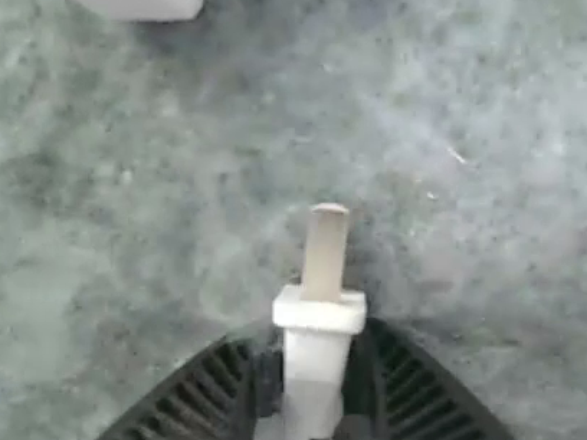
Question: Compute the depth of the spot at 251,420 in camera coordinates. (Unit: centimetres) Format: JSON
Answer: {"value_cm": 11.1}

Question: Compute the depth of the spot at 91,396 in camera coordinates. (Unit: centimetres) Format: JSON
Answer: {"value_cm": 13.3}

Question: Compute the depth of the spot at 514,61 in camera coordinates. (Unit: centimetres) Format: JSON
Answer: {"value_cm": 10.6}

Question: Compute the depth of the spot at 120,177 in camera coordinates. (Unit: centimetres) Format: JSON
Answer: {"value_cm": 12.9}

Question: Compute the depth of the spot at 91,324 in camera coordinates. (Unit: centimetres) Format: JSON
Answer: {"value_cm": 13.2}

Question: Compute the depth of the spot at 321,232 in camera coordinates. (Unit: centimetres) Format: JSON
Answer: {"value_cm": 10.5}

